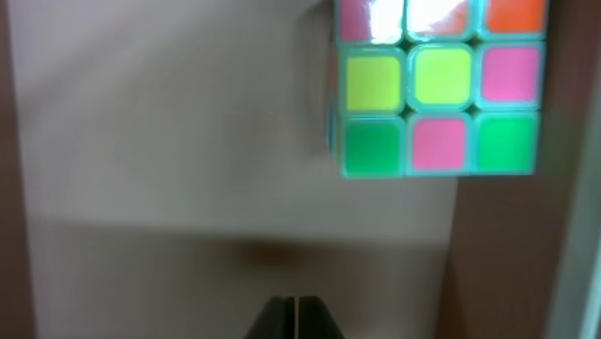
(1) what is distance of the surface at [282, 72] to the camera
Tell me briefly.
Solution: Somewhere near 18.2 centimetres.
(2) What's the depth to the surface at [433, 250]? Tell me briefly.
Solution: I'd say 20.1 centimetres.
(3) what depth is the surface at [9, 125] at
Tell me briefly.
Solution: Looks like 17.9 centimetres.
